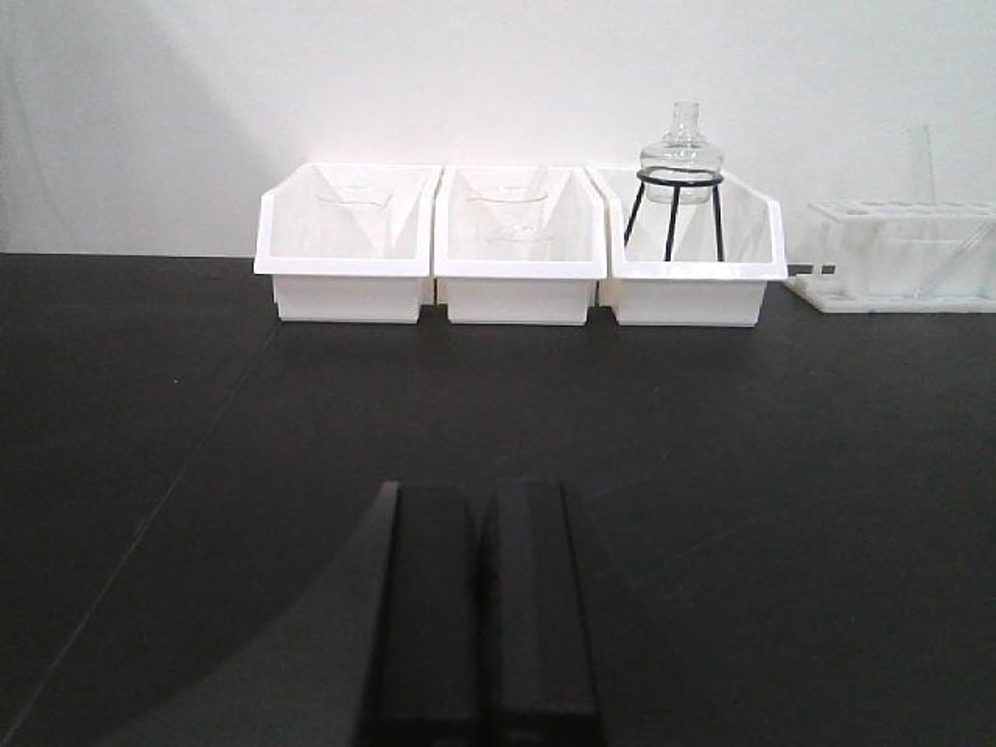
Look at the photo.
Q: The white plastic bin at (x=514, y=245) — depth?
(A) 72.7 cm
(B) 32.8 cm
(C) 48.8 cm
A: A
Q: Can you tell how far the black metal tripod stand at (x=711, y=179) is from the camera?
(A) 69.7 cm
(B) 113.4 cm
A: A
